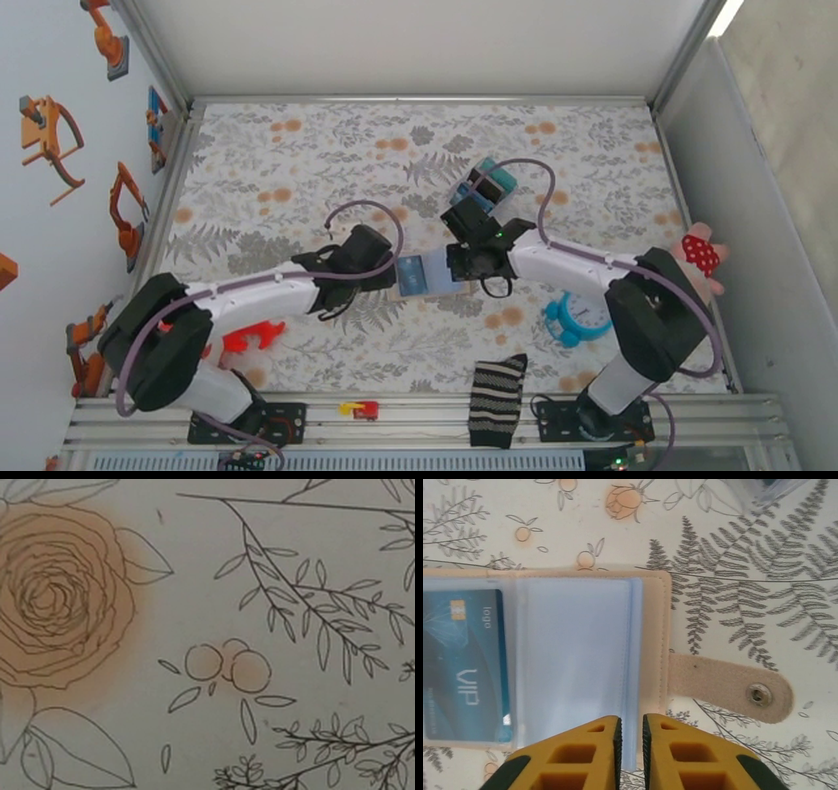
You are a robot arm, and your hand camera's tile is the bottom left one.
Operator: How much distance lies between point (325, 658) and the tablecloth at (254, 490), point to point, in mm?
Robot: Straight line: 42 millimetres.
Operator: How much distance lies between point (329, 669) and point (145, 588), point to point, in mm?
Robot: Straight line: 45 millimetres.
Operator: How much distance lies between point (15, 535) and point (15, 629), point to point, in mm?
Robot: Straight line: 21 millimetres.
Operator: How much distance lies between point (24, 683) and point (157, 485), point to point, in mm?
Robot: Straight line: 52 millimetres.
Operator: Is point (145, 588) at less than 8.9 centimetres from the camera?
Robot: No.
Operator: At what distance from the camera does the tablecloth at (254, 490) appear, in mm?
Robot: The camera is 144 millimetres from the tablecloth at (254, 490).
